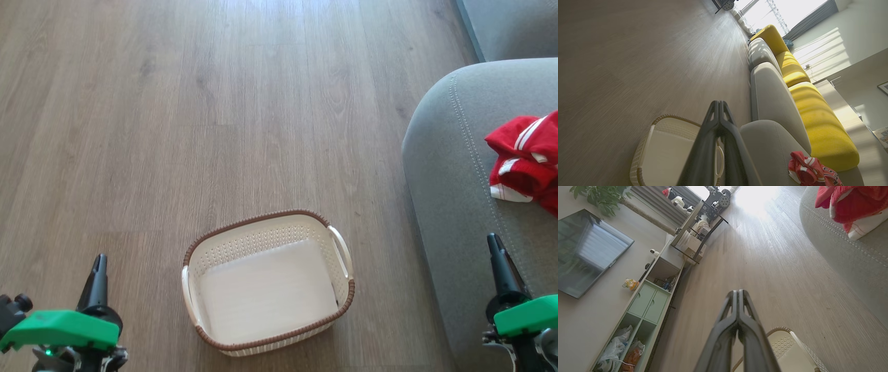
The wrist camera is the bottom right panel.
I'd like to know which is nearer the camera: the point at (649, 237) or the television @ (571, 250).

the television @ (571, 250)

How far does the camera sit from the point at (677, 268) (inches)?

91.2in

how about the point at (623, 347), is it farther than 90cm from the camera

yep

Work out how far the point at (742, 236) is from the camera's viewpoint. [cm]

158.1cm

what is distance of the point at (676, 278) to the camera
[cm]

228.3cm

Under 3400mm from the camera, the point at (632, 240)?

yep

